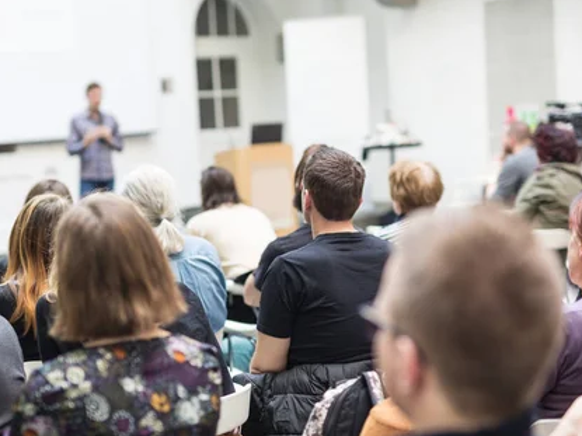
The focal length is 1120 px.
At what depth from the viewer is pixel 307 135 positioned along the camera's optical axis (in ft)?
36.6

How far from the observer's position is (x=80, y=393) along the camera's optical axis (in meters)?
1.82

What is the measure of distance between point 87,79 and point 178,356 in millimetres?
9077

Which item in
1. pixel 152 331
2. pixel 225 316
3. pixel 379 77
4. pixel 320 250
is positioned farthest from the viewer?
pixel 379 77

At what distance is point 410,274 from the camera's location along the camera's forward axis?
115 centimetres

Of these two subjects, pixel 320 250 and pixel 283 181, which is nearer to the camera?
pixel 320 250

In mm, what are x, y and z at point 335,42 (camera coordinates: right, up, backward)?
(440, 1722, -11050)

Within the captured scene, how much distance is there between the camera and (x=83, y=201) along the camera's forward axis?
2043mm

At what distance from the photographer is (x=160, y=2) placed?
37.4ft

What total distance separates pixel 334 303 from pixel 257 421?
393 millimetres

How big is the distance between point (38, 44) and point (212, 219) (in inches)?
225

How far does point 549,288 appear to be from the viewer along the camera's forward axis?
116 cm

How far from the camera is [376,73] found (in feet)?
40.6

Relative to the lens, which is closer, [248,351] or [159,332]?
[159,332]

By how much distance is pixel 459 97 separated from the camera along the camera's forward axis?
10900 mm

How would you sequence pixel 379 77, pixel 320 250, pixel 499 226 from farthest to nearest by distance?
pixel 379 77, pixel 320 250, pixel 499 226

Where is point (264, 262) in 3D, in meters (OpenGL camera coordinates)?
(-0.09, -0.15, -3.85)

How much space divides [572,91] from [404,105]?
89.6 inches

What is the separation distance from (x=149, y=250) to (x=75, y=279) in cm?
14

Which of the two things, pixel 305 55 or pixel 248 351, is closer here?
pixel 248 351

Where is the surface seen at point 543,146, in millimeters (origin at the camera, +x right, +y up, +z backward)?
(1398, 396, -6259)

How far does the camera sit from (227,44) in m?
12.5

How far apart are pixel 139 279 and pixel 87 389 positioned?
0.22m
